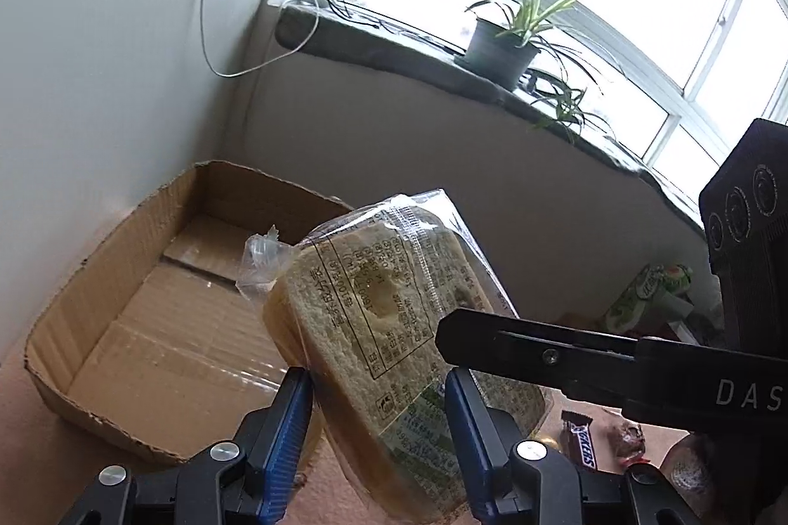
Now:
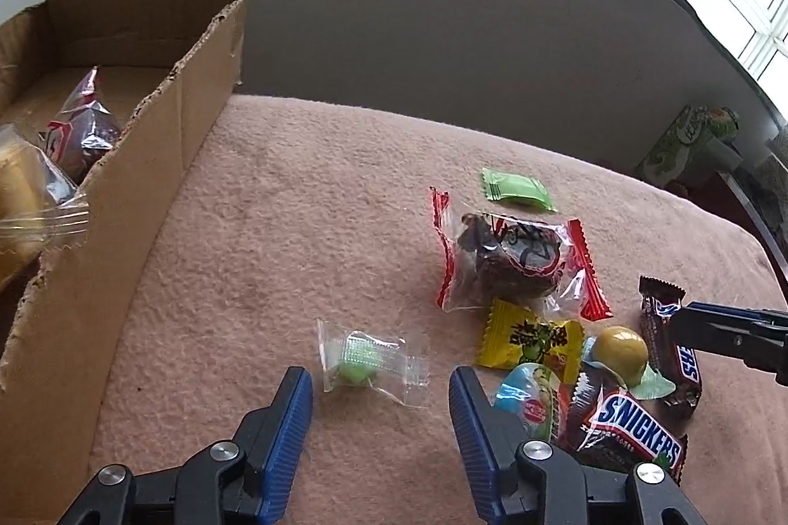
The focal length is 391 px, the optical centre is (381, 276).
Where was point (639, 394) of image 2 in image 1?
hidden
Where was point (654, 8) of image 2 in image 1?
[626, 188]
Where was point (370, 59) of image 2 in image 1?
hidden
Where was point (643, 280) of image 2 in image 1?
[564, 412]
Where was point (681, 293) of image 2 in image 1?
[590, 420]
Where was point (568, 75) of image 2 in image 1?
[547, 245]
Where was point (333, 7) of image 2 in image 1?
[370, 175]
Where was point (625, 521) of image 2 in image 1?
on the gripper
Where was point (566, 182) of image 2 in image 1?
hidden
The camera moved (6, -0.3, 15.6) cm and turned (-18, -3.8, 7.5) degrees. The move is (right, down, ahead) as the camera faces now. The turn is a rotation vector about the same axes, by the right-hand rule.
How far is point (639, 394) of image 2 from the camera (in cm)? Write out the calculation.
In image 1: hidden, so can't triangulate
Depth: about 13.8 cm
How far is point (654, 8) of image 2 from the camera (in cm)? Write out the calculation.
In image 1: (626, 188)
Lens distortion: too large to triangulate
Depth: about 46.3 cm
